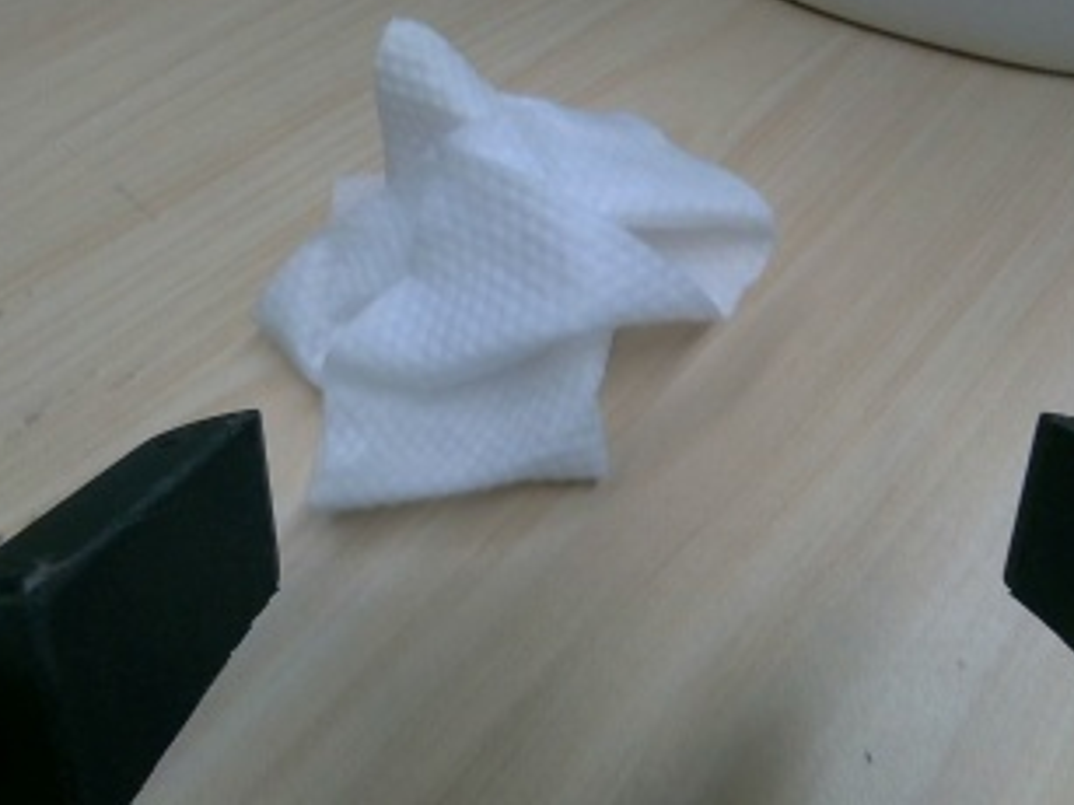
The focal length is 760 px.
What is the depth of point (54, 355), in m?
0.17
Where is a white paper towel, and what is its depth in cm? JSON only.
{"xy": [543, 232], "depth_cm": 14.0}
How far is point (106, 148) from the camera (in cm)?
20.8
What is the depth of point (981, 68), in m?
0.23
